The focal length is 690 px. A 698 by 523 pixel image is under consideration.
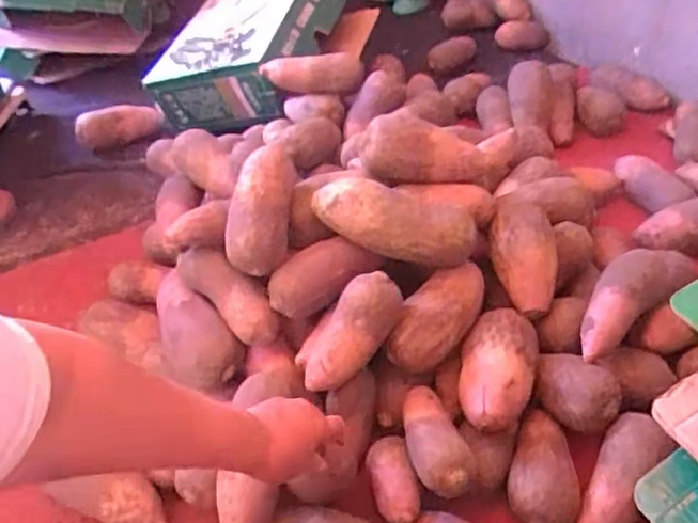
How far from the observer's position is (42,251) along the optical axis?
3.733 ft

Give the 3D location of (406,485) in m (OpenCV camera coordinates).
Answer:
(0.060, 0.227, 0.711)

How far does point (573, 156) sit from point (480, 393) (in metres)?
0.60

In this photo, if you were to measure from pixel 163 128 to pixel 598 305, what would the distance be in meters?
0.87

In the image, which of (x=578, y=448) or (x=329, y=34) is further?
(x=329, y=34)

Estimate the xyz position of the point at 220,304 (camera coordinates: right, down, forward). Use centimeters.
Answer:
(-14.6, 4.9, 80.5)

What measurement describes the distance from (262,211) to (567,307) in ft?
1.25

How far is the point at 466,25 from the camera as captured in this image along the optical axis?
148.4cm

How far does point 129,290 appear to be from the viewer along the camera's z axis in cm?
100.6

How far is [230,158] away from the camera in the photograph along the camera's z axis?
0.96 metres

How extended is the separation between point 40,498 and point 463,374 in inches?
19.42

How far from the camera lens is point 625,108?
117.5cm

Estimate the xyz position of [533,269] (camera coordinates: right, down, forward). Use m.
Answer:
(0.222, 0.010, 0.810)

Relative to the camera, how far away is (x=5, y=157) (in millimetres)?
1293

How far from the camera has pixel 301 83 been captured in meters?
1.12

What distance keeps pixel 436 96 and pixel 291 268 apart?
0.51 m

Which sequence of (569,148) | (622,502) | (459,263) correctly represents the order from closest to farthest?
(622,502) → (459,263) → (569,148)

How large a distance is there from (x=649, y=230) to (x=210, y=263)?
0.61m

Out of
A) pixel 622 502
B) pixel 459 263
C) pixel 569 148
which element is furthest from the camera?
pixel 569 148

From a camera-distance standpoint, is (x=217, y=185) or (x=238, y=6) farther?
(x=238, y=6)

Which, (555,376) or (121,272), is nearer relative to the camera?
(555,376)

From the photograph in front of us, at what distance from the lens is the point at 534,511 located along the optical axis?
2.282 feet

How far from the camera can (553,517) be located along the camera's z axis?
27.15 inches
